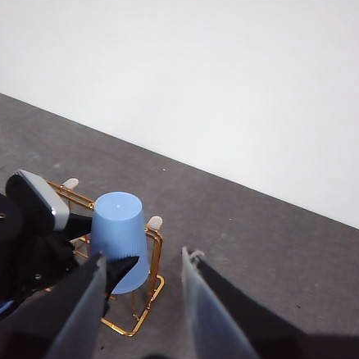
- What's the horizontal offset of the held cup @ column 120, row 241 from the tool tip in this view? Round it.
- 0.03 m left
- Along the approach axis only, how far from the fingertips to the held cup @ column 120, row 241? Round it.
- 0.17 m
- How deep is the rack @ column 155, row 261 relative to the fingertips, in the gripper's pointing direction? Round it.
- 0.36 m
